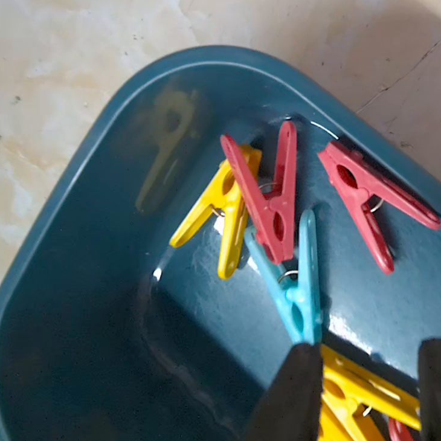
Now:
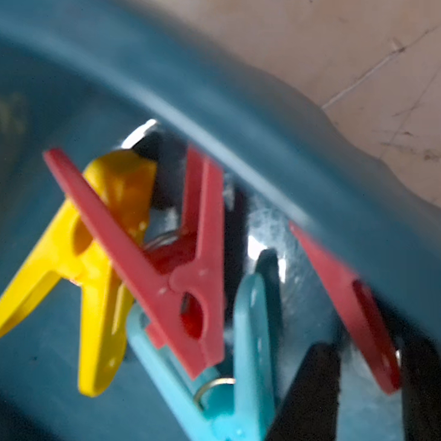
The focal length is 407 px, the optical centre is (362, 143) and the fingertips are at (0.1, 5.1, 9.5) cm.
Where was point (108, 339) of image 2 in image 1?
[233, 247]
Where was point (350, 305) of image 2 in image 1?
[363, 224]
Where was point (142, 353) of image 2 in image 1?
[250, 253]
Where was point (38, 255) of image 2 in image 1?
[205, 195]
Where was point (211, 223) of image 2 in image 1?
[290, 177]
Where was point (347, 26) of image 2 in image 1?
[358, 78]
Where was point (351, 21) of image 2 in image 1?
[360, 76]
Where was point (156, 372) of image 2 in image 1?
[257, 262]
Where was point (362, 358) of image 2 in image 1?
[369, 254]
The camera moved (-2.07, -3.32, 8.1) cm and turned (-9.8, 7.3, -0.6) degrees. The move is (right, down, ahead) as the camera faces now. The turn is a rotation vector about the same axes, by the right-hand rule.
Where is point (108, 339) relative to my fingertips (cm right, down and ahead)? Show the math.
Match in image 1: (233, 247)
Lens distortion: small
With the camera's turn undone = (233, 247) rotated by (9.8, -7.3, 0.6) degrees = (177, 177)
Shift in y = 177 − 339 = -162 px
Pixels from centre = 177 − 143 = 34 px
Depth = (focal length × move down − pixels from centre × move ahead) / shift = (407 × (-3.32) − 34 × 8.1) / (-162) = (-1351.24 − 275.4) / (-162) = -1626.64 / (-162) = 10.0 cm
Right of the camera ≈ -6.3 cm
Down from the camera ≈ 4.5 cm
Offset = (right, down, depth) − fingertips = (-6.3, 4.5, 10.0) − (0.1, 5.1, 9.5) = (-6.4, -0.6, 0.5) cm
Would the fingertips close on that exact spot? no
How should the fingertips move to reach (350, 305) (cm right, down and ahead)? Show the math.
Match in image 1: (363, 224)
Lens distortion: small
With the camera's turn undone = (363, 224) rotated by (9.8, -7.3, 0.6) degrees = (311, 153)
Shift in y = 153 − 305 = -152 px
Pixels from centre = 153 − 143 = 10 px
Depth = (focal length × move down − pixels from centre × move ahead) / shift = (407 × (-3.32) − 10 × 8.1) / (-152) = (-1351.24 − 81) / (-152) = -1432.24 / (-152) = 9.4 cm
Right of the camera ≈ -0.3 cm
Down from the camera ≈ 3.5 cm
Offset = (right, down, depth) − fingertips = (-0.3, 3.5, 9.4) − (0.1, 5.1, 9.5) = (-0.4, -1.6, -0.1) cm
Would the fingertips close on that exact spot? maybe
